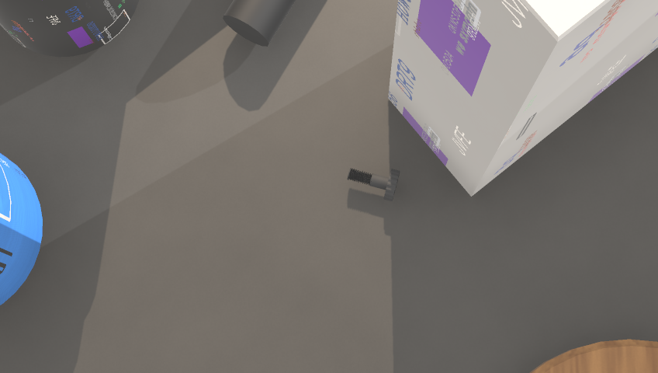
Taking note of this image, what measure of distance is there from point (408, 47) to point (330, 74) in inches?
3.82

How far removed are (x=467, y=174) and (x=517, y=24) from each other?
0.556 ft

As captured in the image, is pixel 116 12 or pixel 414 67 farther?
pixel 116 12

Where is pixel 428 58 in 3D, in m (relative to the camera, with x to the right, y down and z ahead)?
(0.037, -0.047, 0.380)

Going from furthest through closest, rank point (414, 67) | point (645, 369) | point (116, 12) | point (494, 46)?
1. point (116, 12)
2. point (645, 369)
3. point (414, 67)
4. point (494, 46)

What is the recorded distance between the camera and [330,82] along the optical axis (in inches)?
19.06

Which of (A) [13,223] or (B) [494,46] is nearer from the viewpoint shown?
(B) [494,46]

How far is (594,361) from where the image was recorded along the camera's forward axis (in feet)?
1.45

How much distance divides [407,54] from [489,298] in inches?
4.93

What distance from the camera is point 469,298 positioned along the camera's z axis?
46.2cm

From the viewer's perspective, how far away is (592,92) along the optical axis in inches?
17.72

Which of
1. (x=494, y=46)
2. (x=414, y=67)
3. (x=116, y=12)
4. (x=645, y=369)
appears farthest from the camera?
(x=116, y=12)

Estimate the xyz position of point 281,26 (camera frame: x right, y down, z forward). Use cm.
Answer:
(-2.3, -7.6, 49.1)

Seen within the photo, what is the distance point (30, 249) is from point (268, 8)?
0.15 meters

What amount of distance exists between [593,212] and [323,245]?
0.408ft

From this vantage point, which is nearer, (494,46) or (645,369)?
(494,46)

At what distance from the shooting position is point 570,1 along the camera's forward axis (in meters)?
0.27

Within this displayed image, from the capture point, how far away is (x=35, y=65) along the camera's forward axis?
490 mm

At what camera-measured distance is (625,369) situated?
0.44 metres

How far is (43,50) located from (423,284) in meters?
0.21

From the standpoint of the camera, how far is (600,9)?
27.2 cm

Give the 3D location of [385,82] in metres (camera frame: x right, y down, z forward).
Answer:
(0.026, -0.049, 0.483)

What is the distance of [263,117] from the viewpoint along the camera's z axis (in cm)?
48.2
